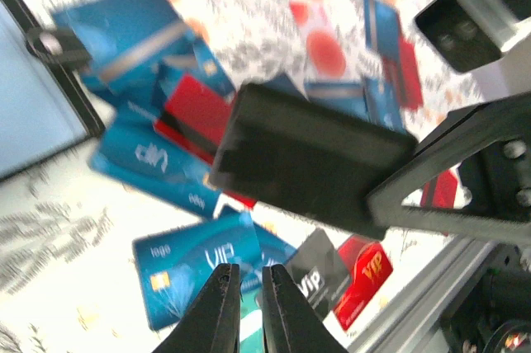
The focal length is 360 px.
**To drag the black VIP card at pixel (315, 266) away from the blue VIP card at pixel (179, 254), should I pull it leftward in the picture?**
no

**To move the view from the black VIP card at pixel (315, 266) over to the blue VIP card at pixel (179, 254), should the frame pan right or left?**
left

